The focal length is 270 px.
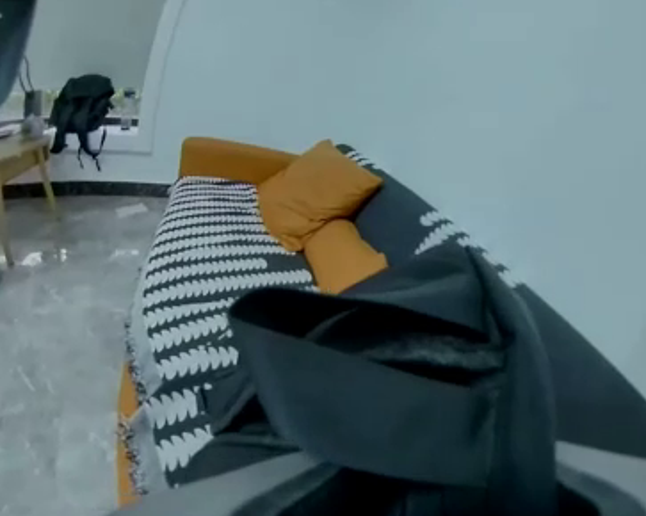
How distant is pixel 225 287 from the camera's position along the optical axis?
0.637 meters

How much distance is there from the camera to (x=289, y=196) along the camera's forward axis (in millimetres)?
956

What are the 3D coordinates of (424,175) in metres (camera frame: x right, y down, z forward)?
(0.283, -0.254, 0.755)

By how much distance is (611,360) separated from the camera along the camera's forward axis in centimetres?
24.5

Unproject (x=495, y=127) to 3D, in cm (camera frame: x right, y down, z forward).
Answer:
(38.1, -33.7, 53.9)

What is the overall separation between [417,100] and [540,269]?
70.8cm

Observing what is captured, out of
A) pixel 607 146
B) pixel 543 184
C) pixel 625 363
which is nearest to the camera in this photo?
pixel 625 363

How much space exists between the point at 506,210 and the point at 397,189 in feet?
1.162

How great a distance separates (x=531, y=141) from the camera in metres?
0.448

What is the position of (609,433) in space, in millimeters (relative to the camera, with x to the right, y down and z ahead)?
(385, 242, 179)

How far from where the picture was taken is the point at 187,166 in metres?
1.155

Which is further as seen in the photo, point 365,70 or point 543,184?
point 365,70

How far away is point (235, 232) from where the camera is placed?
2.820ft

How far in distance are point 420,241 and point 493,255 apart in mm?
176

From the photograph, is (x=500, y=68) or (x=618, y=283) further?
(x=500, y=68)

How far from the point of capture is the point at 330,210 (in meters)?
0.851

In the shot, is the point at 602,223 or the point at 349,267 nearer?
the point at 602,223

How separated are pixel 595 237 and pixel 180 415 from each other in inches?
28.75

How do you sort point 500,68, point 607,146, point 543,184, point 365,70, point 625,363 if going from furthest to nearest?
point 365,70 → point 500,68 → point 543,184 → point 607,146 → point 625,363

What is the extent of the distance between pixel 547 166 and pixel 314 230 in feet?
2.103

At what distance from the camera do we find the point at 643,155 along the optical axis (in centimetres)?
23.7

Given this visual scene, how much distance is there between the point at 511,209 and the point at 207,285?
0.687 meters

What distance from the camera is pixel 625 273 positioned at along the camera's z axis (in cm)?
25.1
